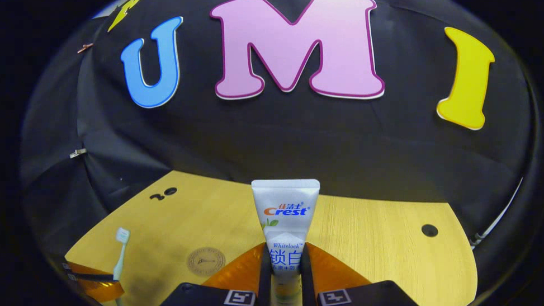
(1) If I'm looking through this camera, how far away is the coaster seen at (206, 261)?
Solution: 12.3 inches.
(2) How far is the coaster seen at (206, 261) away from pixel (409, 64)?
Solution: 25.1 inches.
(3) How far into the scene is pixel (409, 64), counting from the camera?
Solution: 9.2 inches.
(4) How far do you reckon pixel (344, 256) is from the white toothpaste tube seen at (285, 220)?
Solution: 11.7 inches.
(5) Find the distance between the white toothpaste tube seen at (285, 220) and the camera.
Solution: 4.8 inches.
